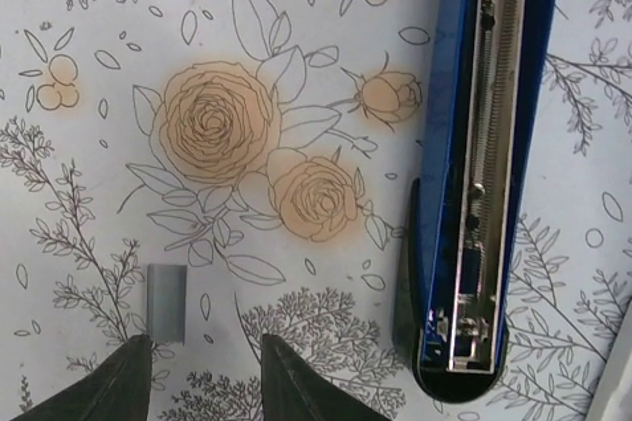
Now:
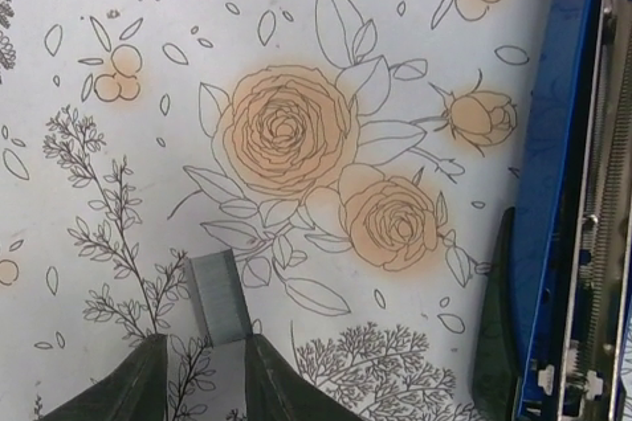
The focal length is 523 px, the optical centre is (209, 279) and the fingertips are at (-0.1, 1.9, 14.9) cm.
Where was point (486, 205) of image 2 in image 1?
[398, 176]
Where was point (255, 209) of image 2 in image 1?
[194, 197]
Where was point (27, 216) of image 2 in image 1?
out of view
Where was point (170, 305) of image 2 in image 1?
[128, 288]
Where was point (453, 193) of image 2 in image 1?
[368, 168]
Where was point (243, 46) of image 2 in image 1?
[169, 48]
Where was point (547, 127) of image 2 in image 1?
[444, 104]
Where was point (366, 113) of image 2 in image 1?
[286, 101]
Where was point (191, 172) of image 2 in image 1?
[134, 169]
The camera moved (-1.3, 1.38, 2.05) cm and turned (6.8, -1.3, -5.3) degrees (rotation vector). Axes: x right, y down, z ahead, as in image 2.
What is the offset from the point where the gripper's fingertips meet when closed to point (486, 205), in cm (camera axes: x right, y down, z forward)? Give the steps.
Same point in image 1: (398, 176)
Lens distortion: small
Without the rotation = (398, 176) rotated by (-6.8, 1.3, 5.3) degrees = (415, 257)
Parallax in x = 415 − 486 = -71 px
Pixels from centre = 415 − 209 = 206 px
Depth = (focal length × move right − pixels from centre × move ahead) / parallax = (523 × (-1.3) − 206 × 2.05) / (-71) = (-679.9 − 422.3) / (-71) = -1102.2 / (-71) = 15.5 cm
Right of the camera = (x − centre x) × depth / focal length = (486 − 209) × 15.5 / 523 = 8.2 cm
Down from the camera = (y − centre y) × depth / focal length = (205 − 279) × 15.5 / 523 = -2.2 cm
Offset = (right, down, depth) − fingertips = (8.2, -2.2, 15.5) − (-0.1, 1.9, 14.9) = (8.3, -4.1, 0.6) cm
Is that point where the fingertips would close? no
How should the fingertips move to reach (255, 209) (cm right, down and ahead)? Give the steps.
Same point in image 1: (194, 197)
Lens distortion: small
Without the rotation = (194, 197) rotated by (-6.8, 1.3, 5.3) degrees = (211, 259)
Parallax in y = 259 − 209 = 50 px
Pixels from centre = 259 − 279 = -20 px
Depth = (focal length × move down − pixels from centre × move ahead) / parallax = (523 × 1.38 − (-20) × 2.05) / 50 = (721.74 − (-41)) / 50 = 762.74 / 50 = 15.3 cm
Right of the camera = (x − centre x) × depth / focal length = (255 − 209) × 15.3 / 523 = 1.3 cm
Down from the camera = (y − centre y) × depth / focal length = (209 − 279) × 15.3 / 523 = -2.0 cm
Offset = (right, down, depth) − fingertips = (1.3, -2.0, 15.3) − (-0.1, 1.9, 14.9) = (1.4, -3.9, 0.4) cm
Is that point where the fingertips would close? no
